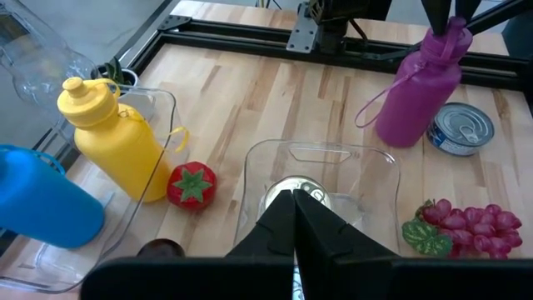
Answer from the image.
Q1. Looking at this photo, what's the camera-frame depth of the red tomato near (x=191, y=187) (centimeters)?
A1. I'd estimate 34.2cm.

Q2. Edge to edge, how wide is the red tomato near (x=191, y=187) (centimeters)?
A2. About 6.0cm, judging by the image.

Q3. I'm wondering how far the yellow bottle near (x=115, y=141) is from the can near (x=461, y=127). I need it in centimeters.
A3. Estimated: 47.6cm.

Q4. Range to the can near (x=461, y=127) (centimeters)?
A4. Roughly 41.0cm from the viewpoint.

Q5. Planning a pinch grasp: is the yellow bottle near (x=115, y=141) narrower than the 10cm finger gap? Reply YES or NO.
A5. YES

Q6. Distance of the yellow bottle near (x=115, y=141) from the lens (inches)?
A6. It's roughly 11.1in from the lens.

